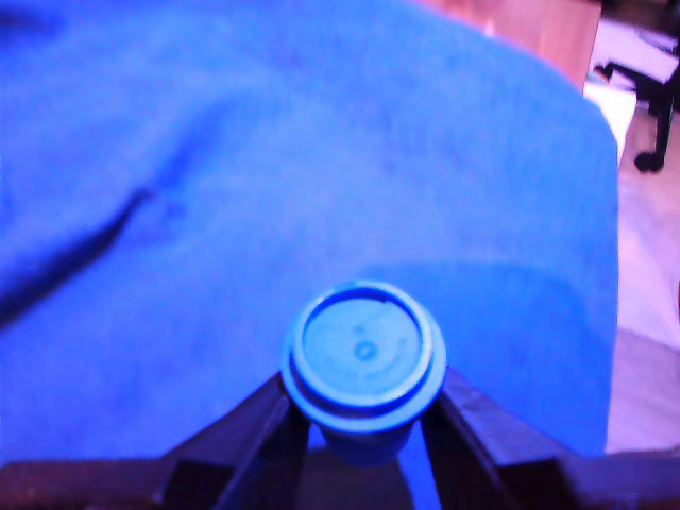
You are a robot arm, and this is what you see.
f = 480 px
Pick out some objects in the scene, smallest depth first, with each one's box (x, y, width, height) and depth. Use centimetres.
- blue cloth: [0, 0, 617, 460]; 22.4 cm
- black office chair: [595, 62, 85, 110]; 161.0 cm

